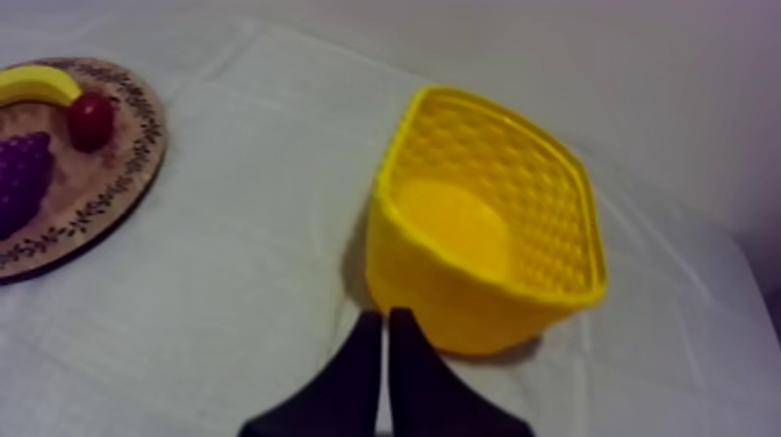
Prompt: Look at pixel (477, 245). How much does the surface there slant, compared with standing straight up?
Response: about 90 deg

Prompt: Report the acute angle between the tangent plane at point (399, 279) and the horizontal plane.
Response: about 81 deg

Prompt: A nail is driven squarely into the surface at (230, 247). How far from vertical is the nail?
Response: about 0 deg

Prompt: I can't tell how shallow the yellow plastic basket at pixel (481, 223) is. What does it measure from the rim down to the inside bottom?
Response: about 10.8 centimeters

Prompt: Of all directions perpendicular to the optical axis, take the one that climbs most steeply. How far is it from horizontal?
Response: about 46 deg

